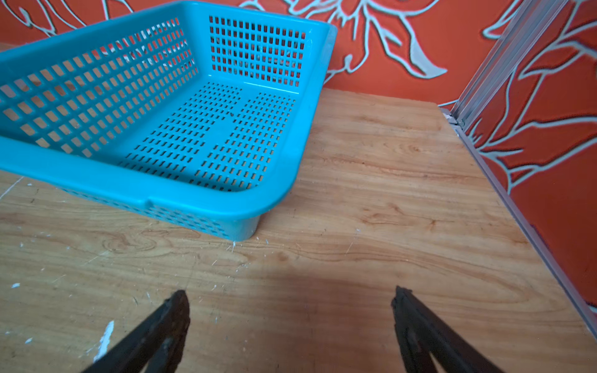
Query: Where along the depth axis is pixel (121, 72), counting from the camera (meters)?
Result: 0.254
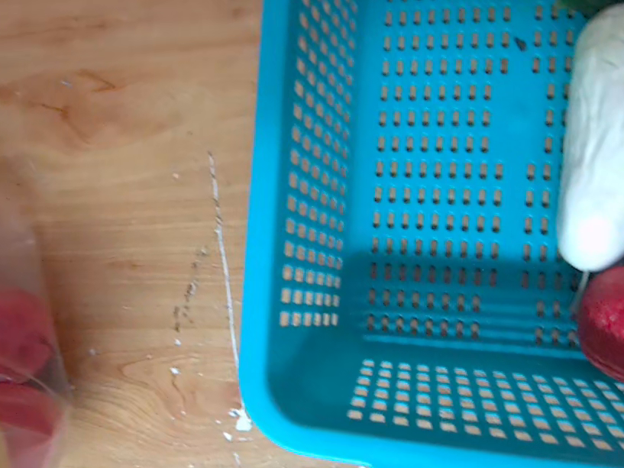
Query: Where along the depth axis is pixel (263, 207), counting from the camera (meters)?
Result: 0.239
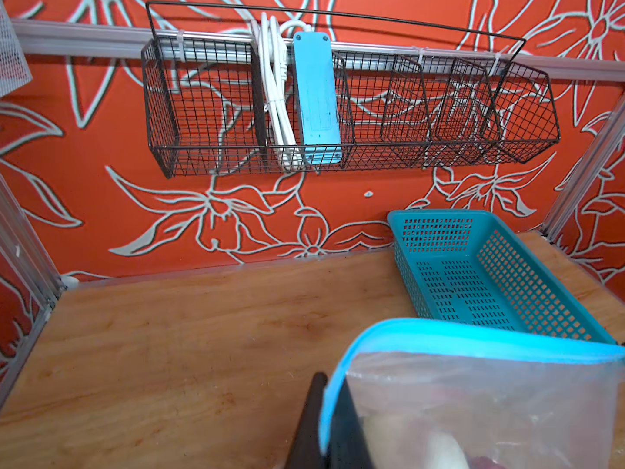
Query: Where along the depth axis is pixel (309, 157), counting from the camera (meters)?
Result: 0.382
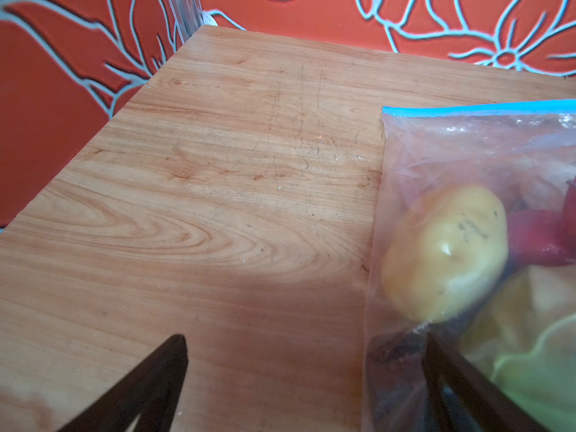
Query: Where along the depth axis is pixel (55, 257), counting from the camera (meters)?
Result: 0.194
